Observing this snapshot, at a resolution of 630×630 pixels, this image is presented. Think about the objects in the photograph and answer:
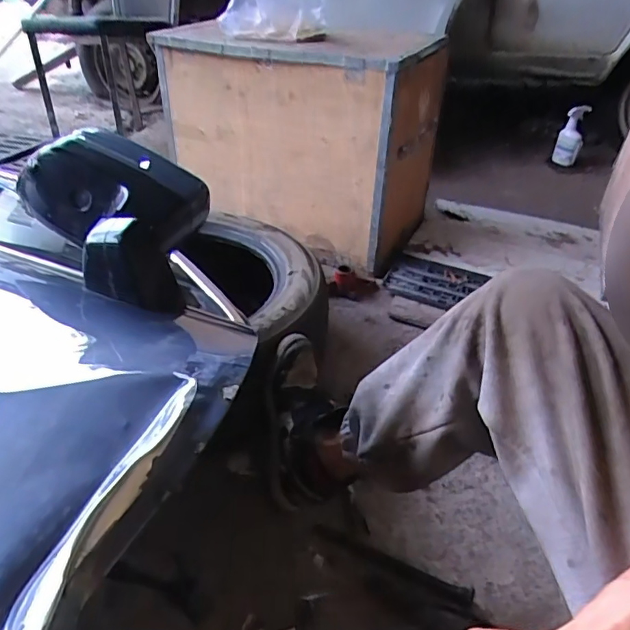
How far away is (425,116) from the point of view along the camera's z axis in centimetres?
131.5

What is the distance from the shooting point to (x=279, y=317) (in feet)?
2.838

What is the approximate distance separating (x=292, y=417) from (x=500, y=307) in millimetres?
384

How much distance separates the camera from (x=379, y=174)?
1.159 m

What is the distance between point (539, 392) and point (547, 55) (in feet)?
5.406

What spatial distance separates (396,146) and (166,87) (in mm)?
620

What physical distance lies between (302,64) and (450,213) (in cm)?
74.4

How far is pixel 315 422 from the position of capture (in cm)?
75.3

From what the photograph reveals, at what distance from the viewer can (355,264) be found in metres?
1.421

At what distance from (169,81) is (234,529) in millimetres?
1078

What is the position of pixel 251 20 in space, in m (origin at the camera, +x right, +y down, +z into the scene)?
(-0.138, -0.642, 1.126)

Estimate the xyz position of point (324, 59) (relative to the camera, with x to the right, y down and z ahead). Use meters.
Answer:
(0.019, -0.519, 1.047)

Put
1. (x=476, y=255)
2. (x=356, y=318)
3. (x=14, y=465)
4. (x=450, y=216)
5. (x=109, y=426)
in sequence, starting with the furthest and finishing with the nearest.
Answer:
(x=450, y=216) → (x=476, y=255) → (x=356, y=318) → (x=109, y=426) → (x=14, y=465)

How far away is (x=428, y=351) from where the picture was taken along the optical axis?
1.941 ft

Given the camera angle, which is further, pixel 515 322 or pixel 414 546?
pixel 414 546

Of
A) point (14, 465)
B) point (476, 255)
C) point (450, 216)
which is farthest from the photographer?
point (450, 216)

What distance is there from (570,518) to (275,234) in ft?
2.621

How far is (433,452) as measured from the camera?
0.605m

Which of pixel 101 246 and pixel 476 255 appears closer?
pixel 101 246

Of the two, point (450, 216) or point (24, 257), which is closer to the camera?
point (24, 257)

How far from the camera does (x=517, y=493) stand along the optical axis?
514 mm

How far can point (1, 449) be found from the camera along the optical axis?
385mm

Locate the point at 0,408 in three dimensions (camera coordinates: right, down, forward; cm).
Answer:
(-25.5, 7.6, 41.8)
